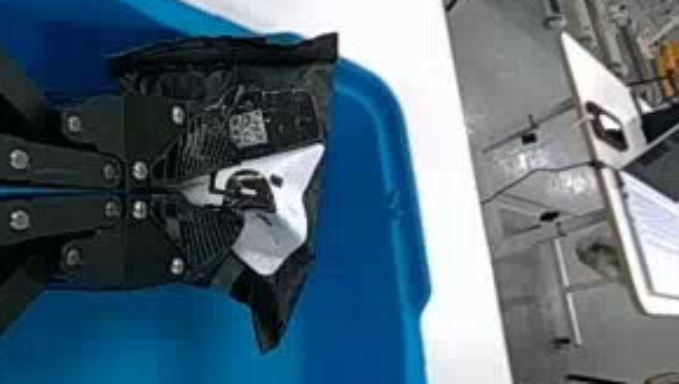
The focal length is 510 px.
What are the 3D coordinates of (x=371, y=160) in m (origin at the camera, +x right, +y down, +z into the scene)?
(0.017, -0.017, 0.265)

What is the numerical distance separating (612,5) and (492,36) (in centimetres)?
245.3

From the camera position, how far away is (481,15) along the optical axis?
2537 millimetres

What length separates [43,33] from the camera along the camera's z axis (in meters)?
0.200

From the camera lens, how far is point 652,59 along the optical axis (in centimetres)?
486.1

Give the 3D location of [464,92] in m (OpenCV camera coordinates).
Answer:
(0.549, -0.436, 2.172)

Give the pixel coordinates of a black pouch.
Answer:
[282,104]

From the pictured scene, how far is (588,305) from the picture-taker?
2231 mm

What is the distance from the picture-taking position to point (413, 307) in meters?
0.239

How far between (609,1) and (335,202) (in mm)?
4898

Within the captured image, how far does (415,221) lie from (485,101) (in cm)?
216.5

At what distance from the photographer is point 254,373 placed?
9.84 inches

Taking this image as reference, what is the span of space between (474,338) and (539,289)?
1.762m

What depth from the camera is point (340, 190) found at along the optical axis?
0.904ft

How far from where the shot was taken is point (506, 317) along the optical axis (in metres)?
1.761

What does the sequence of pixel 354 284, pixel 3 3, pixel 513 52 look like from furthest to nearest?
pixel 513 52 > pixel 354 284 > pixel 3 3

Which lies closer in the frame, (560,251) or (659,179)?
(659,179)

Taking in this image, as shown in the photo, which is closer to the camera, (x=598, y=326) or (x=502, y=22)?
(x=598, y=326)
